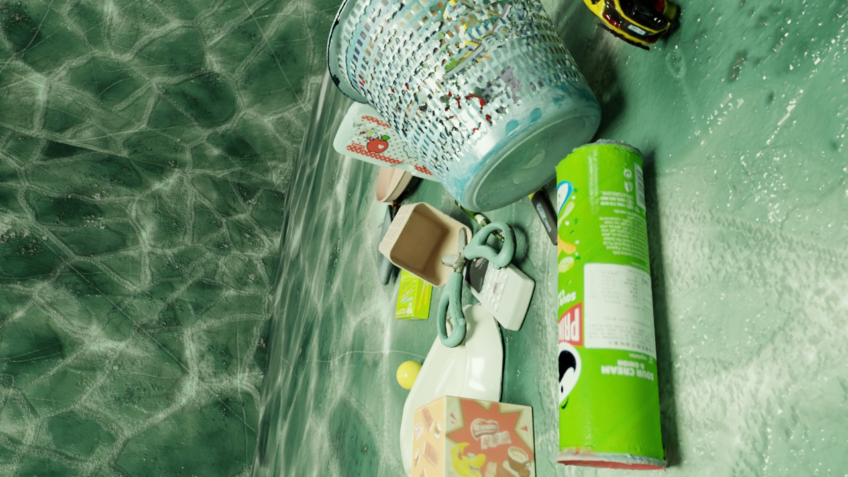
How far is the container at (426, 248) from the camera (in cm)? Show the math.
Opposite edges: (384, 233), (451, 272)
Real size ≈ 10.7 cm
Size in pixels = sqrt((451 - 384)^2 + (272 - 233)^2) = 78 px
Focal length ≈ 610 px
Distance = focal length * real size / size in pixels = 610 * 10.7 / 78 = 83.7 cm
